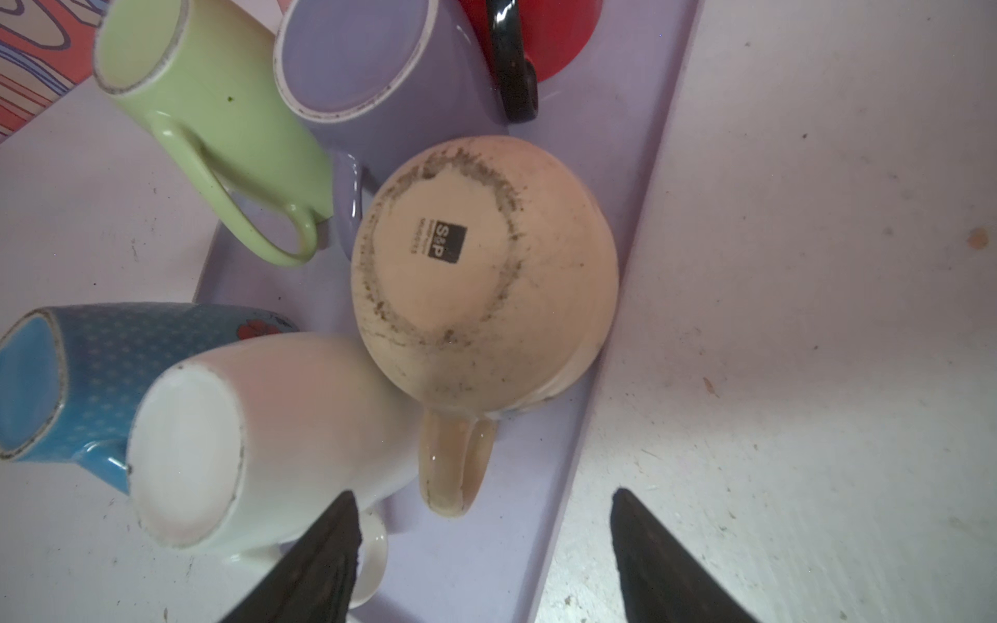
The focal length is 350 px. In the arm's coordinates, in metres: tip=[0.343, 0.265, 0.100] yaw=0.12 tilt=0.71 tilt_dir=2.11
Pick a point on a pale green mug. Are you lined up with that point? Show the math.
Pale green mug: at (182, 55)
Where the gripper would land, going straight down: (531, 447)
Error right in the picture ≈ -0.116 m
Error up in the picture ≈ 0.152 m
Picture right, in the arm's axes = (cos(yaw), sin(yaw)) = (cos(0.12), sin(0.12)) = (0.993, 0.120)
Picture up, in the arm's axes = (-sin(yaw), cos(yaw)) = (-0.120, 0.993)
Move = error right × picture right + error up × picture up = -0.116 × (0.993, 0.120) + 0.152 × (-0.120, 0.993) = (-0.133, 0.137) m
New position = tip + move = (0.343, 0.265) + (-0.133, 0.137) = (0.210, 0.402) m
Distance to move = √((-0.133)² + 0.137²) = 0.191 m
Lined up (within 0.02 m)? 0.191 ≥ 0.02, so no
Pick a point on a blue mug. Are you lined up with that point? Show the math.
Blue mug: at (84, 357)
Where the gripper would land, going straight down: (531, 447)
Error right in the picture ≈ -0.151 m
Error up in the picture ≈ 0.040 m
Picture right, in the arm's axes = (cos(yaw), sin(yaw)) = (cos(0.12), sin(0.12)) = (0.993, 0.120)
Picture up, in the arm's axes = (-sin(yaw), cos(yaw)) = (-0.120, 0.993)
Move = error right × picture right + error up × picture up = -0.151 × (0.993, 0.120) + 0.040 × (-0.120, 0.993) = (-0.155, 0.022) m
New position = tip + move = (0.343, 0.265) + (-0.155, 0.022) = (0.188, 0.287) m
Distance to move = √((-0.155)² + 0.022²) = 0.157 m
Lined up (within 0.02 m)? 0.157 ≥ 0.02, so no
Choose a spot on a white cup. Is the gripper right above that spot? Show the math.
White cup: at (275, 422)
Where the gripper would land, going straight down: (531, 447)
Error right in the picture ≈ -0.061 m
Error up in the picture ≈ 0.020 m
Picture right, in the arm's axes = (cos(yaw), sin(yaw)) = (cos(0.12), sin(0.12)) = (0.993, 0.120)
Picture up, in the arm's axes = (-sin(yaw), cos(yaw)) = (-0.120, 0.993)
Move = error right × picture right + error up × picture up = -0.061 × (0.993, 0.120) + 0.020 × (-0.120, 0.993) = (-0.063, 0.013) m
New position = tip + move = (0.343, 0.265) + (-0.063, 0.013) = (0.280, 0.278) m
Distance to move = √((-0.063)² + 0.013²) = 0.064 m
Lined up (within 0.02 m)? 0.064 ≥ 0.02, so no
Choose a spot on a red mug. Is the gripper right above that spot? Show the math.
Red mug: at (535, 35)
Where the gripper would land, going straight down: (531, 447)
Error right in the picture ≈ 0.013 m
Error up in the picture ≈ 0.187 m
Picture right, in the arm's axes = (cos(yaw), sin(yaw)) = (cos(0.12), sin(0.12)) = (0.993, 0.120)
Picture up, in the arm's axes = (-sin(yaw), cos(yaw)) = (-0.120, 0.993)
Move = error right × picture right + error up × picture up = 0.013 × (0.993, 0.120) + 0.187 × (-0.120, 0.993) = (-0.010, 0.187) m
New position = tip + move = (0.343, 0.265) + (-0.010, 0.187) = (0.333, 0.452) m
Distance to move = √((-0.010)² + 0.187²) = 0.187 m
Lined up (within 0.02 m)? 0.187 ≥ 0.02, so no
